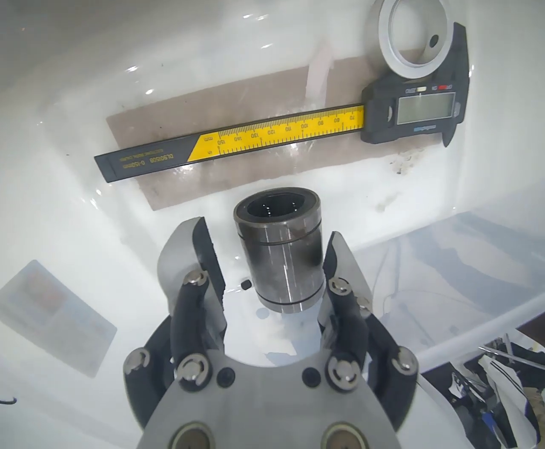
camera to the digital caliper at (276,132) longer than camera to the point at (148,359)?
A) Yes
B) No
A
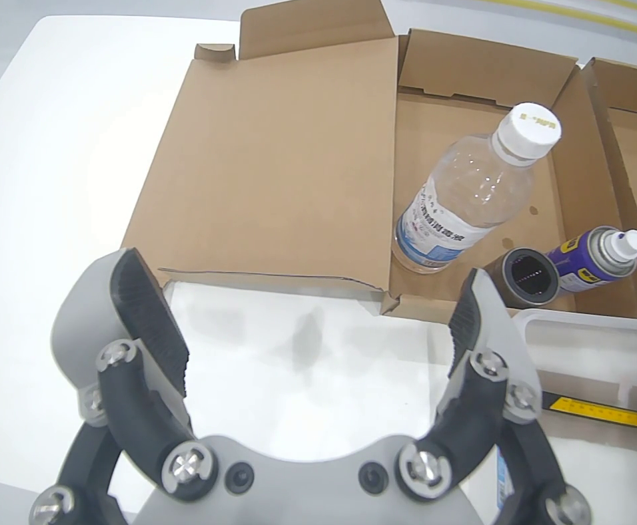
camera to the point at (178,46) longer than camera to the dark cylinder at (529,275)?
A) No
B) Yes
B
